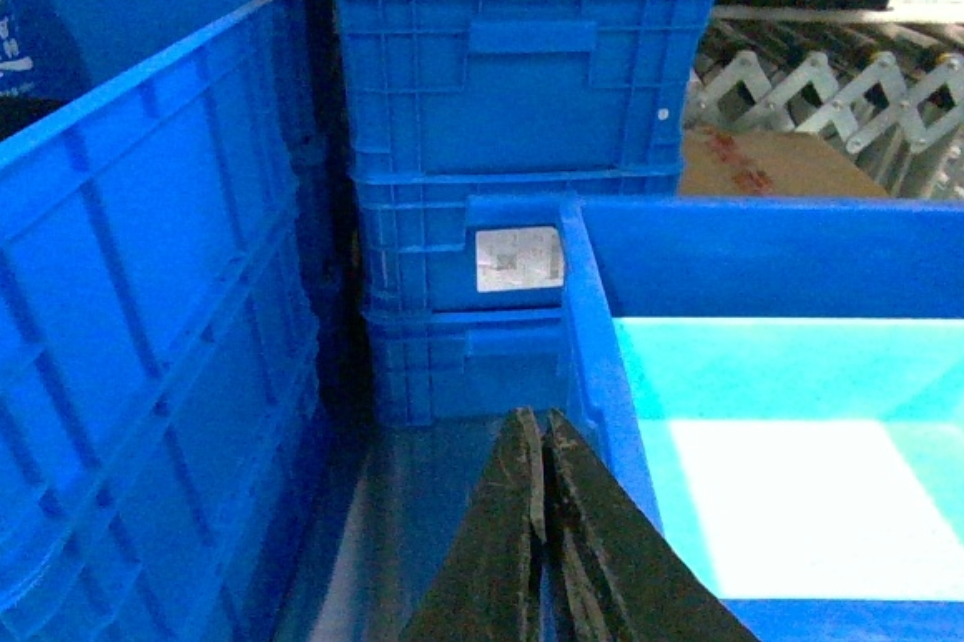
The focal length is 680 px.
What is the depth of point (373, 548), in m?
0.632
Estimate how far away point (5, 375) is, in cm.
25.5
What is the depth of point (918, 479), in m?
0.497
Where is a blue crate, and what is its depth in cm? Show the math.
Location: (560, 80)
Opposite edges: (342, 53), (689, 74)
Apparent size = sqrt((689 - 342)^2 + (74 - 53)^2) = 348 px
Real size ≈ 29.3 cm
Distance = focal length * real size / apparent size = 680 * 29.3 / 348 = 57.3 cm
